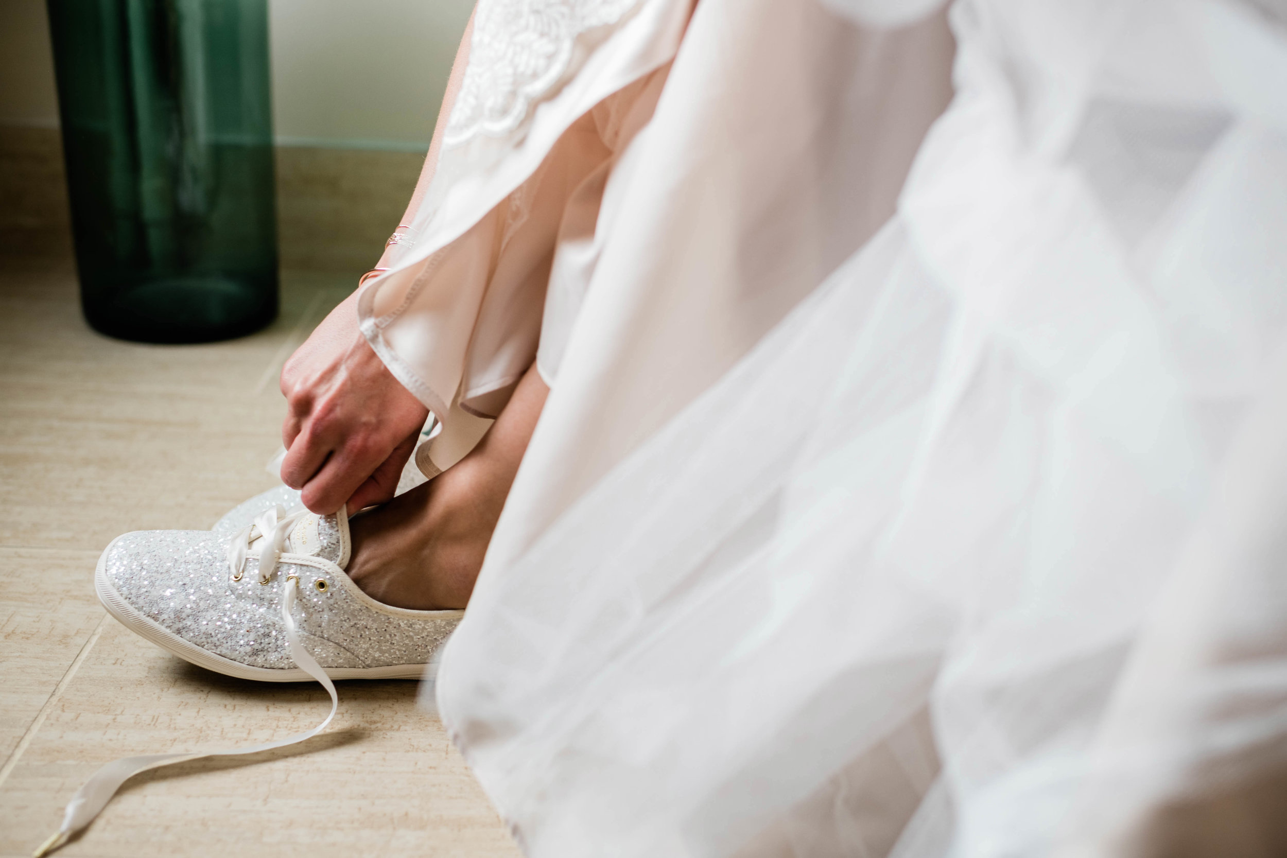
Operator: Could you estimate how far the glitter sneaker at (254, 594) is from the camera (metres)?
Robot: 0.830 m.
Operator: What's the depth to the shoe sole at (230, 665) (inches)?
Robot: 32.5 in.
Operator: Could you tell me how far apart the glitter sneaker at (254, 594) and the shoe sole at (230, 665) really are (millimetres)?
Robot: 44 mm.
